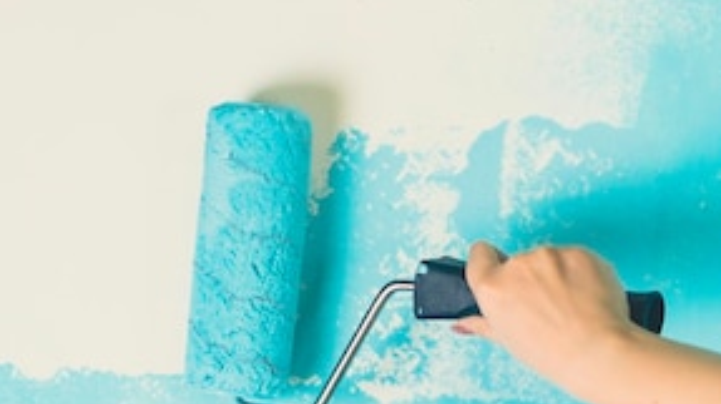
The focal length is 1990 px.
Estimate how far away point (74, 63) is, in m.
1.157
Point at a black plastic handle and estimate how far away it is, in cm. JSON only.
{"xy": [463, 304], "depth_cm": 106.3}
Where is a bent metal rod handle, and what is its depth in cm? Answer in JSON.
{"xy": [428, 302], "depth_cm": 107.1}
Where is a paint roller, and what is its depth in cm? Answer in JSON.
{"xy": [277, 254], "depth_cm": 110.2}
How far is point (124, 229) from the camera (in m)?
1.161
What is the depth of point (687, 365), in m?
0.975
